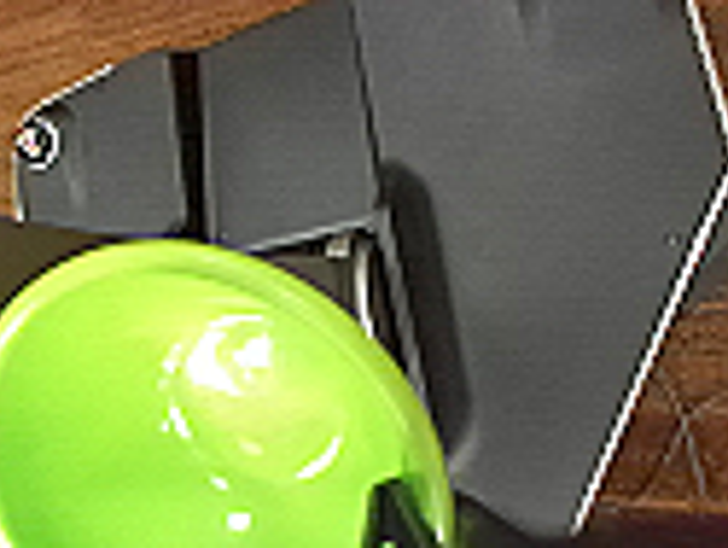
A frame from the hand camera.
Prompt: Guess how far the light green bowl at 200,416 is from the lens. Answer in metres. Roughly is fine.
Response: 0.16 m

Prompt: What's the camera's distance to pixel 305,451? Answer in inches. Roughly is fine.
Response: 6 in

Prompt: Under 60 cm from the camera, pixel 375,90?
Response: yes

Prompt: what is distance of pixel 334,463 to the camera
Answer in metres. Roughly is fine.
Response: 0.15 m

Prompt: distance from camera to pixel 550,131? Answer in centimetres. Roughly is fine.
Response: 38 cm

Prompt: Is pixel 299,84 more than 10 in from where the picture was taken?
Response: yes

